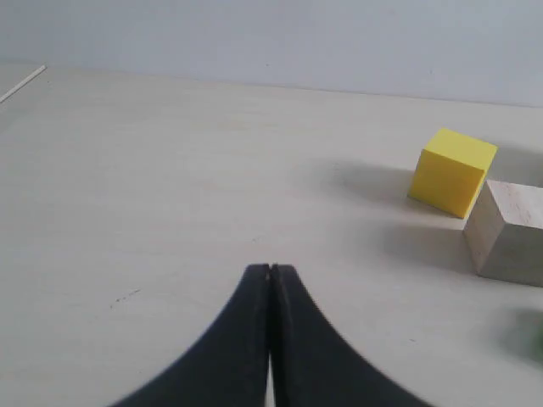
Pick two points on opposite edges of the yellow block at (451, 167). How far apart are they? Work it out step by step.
Physical size ≈ 8.2 cm
Edge pixels: (435, 207), (465, 135)
Size in pixels = √((465 − 435)² + (207 − 135)²) = 78 px
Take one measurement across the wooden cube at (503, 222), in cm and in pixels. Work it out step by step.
Physical size ≈ 8.5 cm
Edge pixels: (503, 181), (503, 280)
Size in pixels = 280 − 181 = 99 px
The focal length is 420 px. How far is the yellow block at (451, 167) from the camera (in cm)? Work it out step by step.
Depth = focal length × physical size / size in pixels = 420 × 8.2 / 78 = 44.2 cm
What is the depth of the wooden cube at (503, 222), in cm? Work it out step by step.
Depth = focal length × physical size / size in pixels = 420 × 8.5 / 99 = 36.1 cm
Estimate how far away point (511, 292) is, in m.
0.349
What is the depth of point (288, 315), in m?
0.087
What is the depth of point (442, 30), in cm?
60.2
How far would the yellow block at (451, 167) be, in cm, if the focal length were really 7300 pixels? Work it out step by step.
Depth = focal length × physical size / size in pixels = 7300 × 8.2 / 78 = 767.4 cm
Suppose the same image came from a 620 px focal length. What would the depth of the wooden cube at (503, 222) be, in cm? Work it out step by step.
Depth = focal length × physical size / size in pixels = 620 × 8.5 / 99 = 53.2 cm
